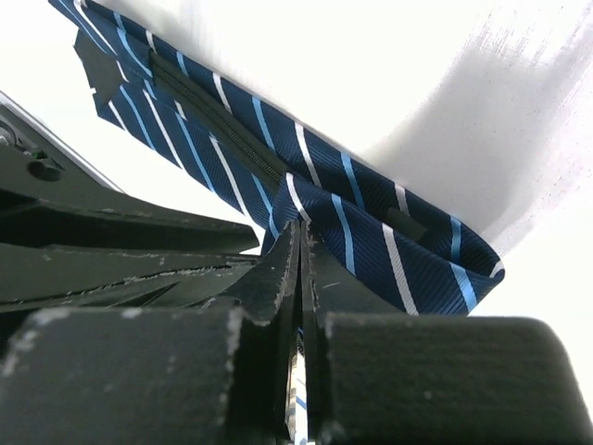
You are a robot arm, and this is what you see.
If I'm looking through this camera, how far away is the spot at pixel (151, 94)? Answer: 22.0 cm.
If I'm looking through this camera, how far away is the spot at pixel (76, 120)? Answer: 29.4 cm.
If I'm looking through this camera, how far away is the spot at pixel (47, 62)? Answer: 28.5 cm.
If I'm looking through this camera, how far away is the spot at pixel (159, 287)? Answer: 12.8 cm.
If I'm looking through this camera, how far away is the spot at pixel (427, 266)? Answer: 13.9 cm.
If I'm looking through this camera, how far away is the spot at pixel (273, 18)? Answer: 15.8 cm.
